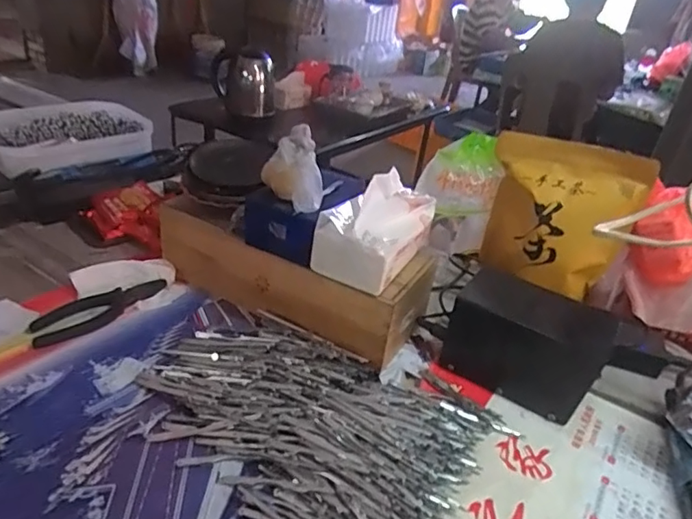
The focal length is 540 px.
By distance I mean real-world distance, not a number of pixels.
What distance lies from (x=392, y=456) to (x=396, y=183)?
29.3 cm

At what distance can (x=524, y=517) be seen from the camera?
475 mm

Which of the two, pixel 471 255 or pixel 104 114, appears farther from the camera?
pixel 104 114

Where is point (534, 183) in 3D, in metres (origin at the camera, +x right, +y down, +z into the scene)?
(0.273, -0.110, 0.783)

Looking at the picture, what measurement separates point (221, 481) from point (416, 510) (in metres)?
0.17

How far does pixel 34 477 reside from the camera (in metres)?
0.46

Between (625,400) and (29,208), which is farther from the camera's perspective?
(29,208)

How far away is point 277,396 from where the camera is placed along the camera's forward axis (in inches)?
20.99

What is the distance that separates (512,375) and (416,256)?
17.1 centimetres

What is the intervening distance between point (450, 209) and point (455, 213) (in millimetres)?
13

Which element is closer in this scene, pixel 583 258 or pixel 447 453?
pixel 447 453

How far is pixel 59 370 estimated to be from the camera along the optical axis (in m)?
0.56

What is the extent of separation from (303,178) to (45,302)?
1.154 feet

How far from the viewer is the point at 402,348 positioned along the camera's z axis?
0.65 m

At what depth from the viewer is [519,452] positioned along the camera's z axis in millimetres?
539

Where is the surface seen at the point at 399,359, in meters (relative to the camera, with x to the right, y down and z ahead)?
(0.063, 0.118, 0.636)

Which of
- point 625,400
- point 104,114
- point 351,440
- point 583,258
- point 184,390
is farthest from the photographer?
point 104,114

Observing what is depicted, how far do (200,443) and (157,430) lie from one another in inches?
1.77

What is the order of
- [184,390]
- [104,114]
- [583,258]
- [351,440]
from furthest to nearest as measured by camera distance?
[104,114], [583,258], [184,390], [351,440]

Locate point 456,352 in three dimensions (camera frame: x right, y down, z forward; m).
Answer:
(0.128, 0.108, 0.623)

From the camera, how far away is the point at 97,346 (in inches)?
23.57

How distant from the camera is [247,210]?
65.6 centimetres

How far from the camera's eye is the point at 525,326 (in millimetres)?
554
